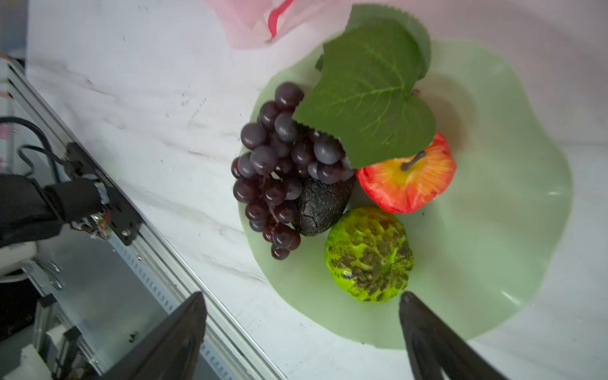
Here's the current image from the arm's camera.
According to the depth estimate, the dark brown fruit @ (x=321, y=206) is 0.18 m from the camera.
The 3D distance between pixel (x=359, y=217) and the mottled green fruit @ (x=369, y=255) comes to 0.03 m.
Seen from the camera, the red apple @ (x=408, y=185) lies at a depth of 0.15 m.
